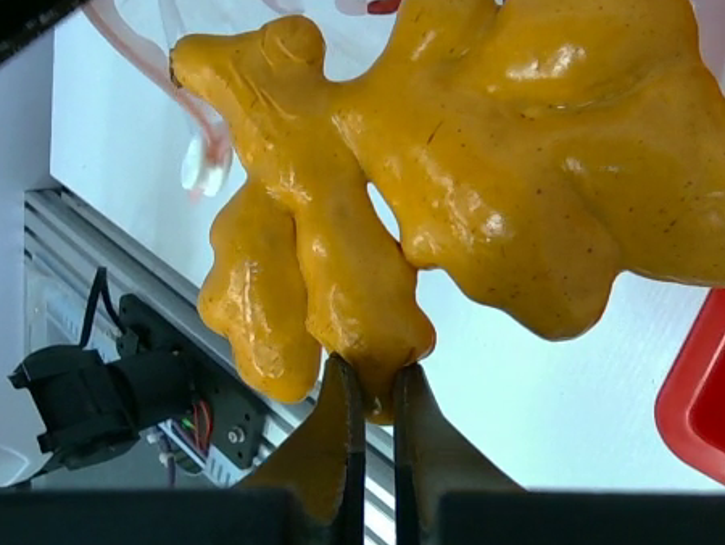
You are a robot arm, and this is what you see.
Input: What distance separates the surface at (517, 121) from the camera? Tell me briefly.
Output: Somewhere near 12.1 centimeters.
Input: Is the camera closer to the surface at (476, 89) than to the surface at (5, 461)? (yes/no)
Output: yes
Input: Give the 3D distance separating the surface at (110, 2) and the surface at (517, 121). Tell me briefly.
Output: Approximately 51.3 centimeters.
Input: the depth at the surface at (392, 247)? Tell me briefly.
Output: Maybe 14.0 centimeters.
